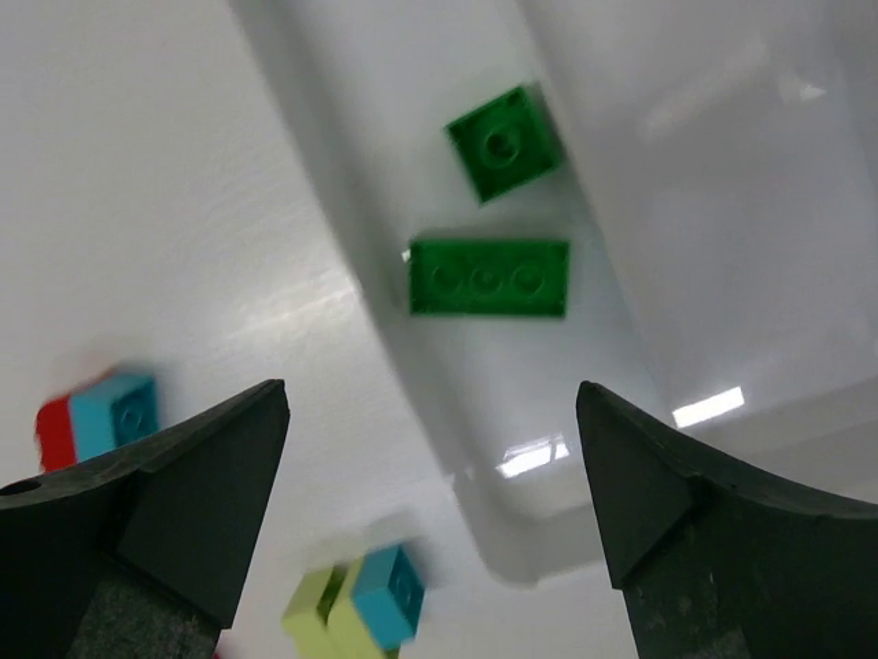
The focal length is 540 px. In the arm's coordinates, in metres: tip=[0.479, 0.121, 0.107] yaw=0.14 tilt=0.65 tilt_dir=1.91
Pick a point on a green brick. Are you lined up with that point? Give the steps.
Green brick: at (495, 278)
Going straight down, the gripper lands at: (470, 321)
Error right in the image ~ 0.011 m
Error up in the image ~ 0.022 m
Image right, in the arm's axes = (cos(yaw), sin(yaw)) = (cos(0.14), sin(0.14)) = (0.990, 0.140)
Image up, in the arm's axes = (-sin(yaw), cos(yaw)) = (-0.140, 0.990)
Move = error right * image right + error up * image up = 0.011 * (0.990, 0.140) + 0.022 * (-0.140, 0.990) = (0.008, 0.023) m
New position = tip + move = (0.479, 0.121) + (0.008, 0.023) = (0.487, 0.144) m
Distance to move = sqrt(0.008**2 + 0.023**2) = 0.024 m
Lined up (within 0.02 m)? 0.024 >= 0.02, so no
